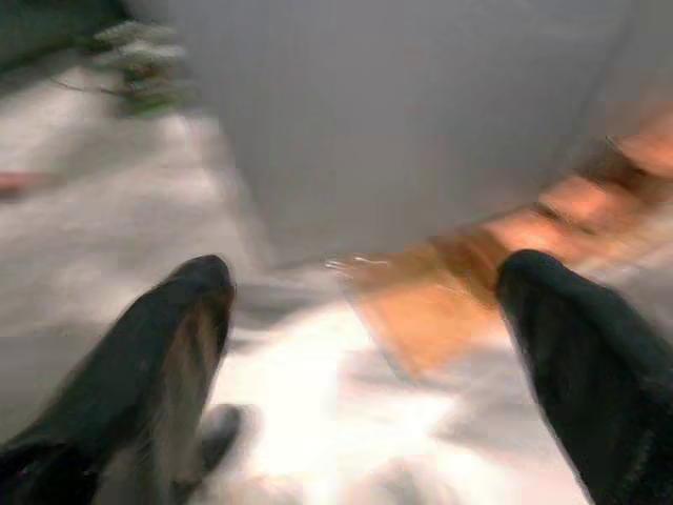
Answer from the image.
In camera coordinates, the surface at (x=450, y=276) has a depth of 86.5 cm.
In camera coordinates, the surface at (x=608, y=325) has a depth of 6.6 cm.
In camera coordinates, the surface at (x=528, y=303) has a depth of 8.8 cm.
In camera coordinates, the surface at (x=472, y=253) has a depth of 81.1 cm.
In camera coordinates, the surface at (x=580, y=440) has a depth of 7.2 cm.
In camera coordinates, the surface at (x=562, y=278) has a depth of 8.1 cm.
